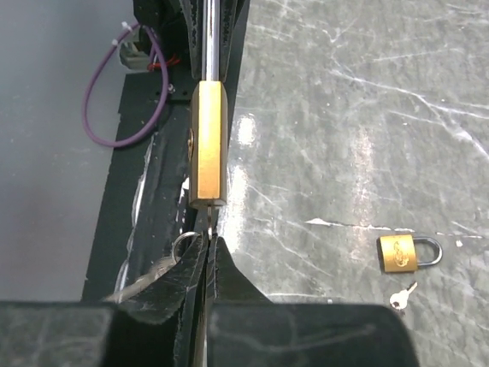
Input: How wide is the brass padlock seen at [397, 248] where the fingers would close on it?
Output: 0.038 metres
Input: What is the Euclidean distance between the brass padlock seen at [397, 248] and the key seen at [398, 299]?
Output: 0.051 metres
Input: Length of the brass padlock seen at [397, 248] (longest side)?
Output: 0.063 metres
